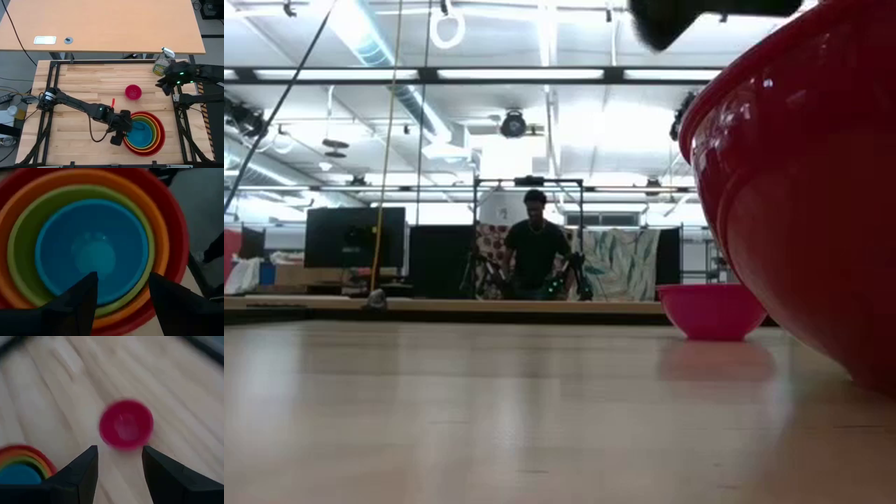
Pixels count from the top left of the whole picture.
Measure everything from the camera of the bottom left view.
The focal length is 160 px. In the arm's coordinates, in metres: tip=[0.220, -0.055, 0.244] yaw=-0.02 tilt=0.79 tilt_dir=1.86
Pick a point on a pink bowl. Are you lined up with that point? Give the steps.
Pink bowl: pixel (126, 425)
Where the gripper would land if lowered straight down: (145, 476)
Error right in the image ~ -0.033 m
Error up in the image ~ 0.113 m
Image right, in the arm's axes = (cos(yaw), sin(yaw)) = (cos(-0.02), sin(-0.02)) = (1.000, -0.020)
Image up, in the arm's axes = (-sin(yaw), cos(yaw)) = (0.020, 1.000)
Move = error right * image right + error up * image up = -0.033 * (1.000, -0.020) + 0.113 * (0.020, 1.000) = (-0.031, 0.114) m
Target = tip + move = (0.220, -0.055) + (-0.031, 0.114) = (0.189, 0.059) m
Distance to move = sqrt((-0.031)**2 + 0.114**2) = 0.118 m
Lined up (within 0.02 m)? 0.118 >= 0.02, so no
